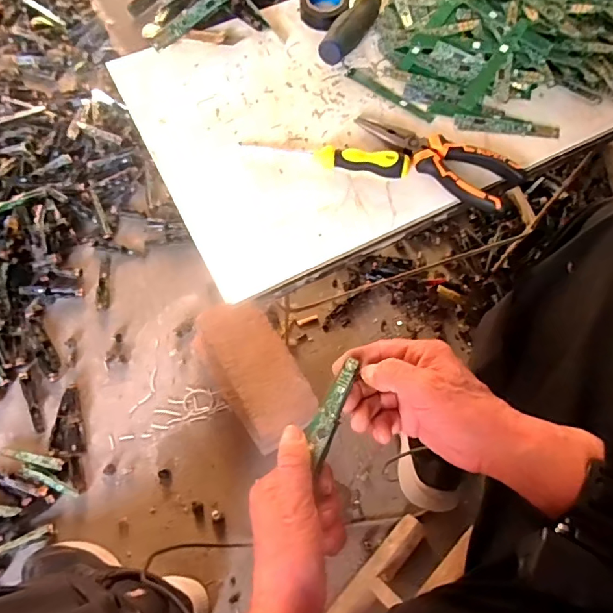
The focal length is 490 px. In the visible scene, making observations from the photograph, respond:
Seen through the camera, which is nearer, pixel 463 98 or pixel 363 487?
pixel 463 98

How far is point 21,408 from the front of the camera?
769 millimetres

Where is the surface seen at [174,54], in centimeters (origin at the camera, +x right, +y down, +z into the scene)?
(-12.8, -24.5, 48.0)

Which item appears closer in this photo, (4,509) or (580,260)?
(580,260)

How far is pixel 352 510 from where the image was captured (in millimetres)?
737

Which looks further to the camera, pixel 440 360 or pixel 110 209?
pixel 110 209

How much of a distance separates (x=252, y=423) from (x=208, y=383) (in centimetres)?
13.6

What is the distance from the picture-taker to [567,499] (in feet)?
1.03

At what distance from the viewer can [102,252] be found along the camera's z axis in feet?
2.89

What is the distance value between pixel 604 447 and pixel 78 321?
787 millimetres

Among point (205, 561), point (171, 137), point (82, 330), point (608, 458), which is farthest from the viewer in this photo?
point (82, 330)

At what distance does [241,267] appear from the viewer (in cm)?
40.4

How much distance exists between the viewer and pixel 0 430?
0.76 metres

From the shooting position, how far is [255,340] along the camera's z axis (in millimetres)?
734

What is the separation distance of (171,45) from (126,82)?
0.195 feet

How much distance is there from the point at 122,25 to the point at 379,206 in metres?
0.33

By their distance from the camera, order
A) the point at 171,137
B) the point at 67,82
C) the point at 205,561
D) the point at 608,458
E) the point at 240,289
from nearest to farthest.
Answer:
the point at 608,458 < the point at 240,289 < the point at 171,137 < the point at 205,561 < the point at 67,82

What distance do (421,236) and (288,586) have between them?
709 millimetres

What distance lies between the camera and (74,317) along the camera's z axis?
84.7 cm

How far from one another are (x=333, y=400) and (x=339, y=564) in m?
0.45

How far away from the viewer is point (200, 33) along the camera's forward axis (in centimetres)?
49.1

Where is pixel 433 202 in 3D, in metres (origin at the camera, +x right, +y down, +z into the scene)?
(0.113, -0.093, 0.441)

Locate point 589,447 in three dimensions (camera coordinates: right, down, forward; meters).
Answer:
(0.181, 0.090, 0.316)
